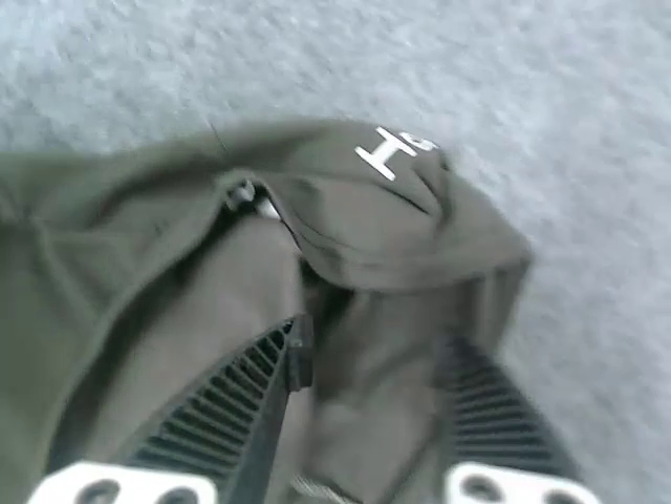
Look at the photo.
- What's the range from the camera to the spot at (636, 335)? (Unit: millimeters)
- roughly 237 mm
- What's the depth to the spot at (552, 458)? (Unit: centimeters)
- roughly 8.1 cm
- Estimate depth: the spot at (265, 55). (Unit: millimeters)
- roughly 220 mm
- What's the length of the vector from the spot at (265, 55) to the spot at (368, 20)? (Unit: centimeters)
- roughly 5.2 cm
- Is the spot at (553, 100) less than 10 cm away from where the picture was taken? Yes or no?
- no
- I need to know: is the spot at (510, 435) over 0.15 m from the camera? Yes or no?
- no
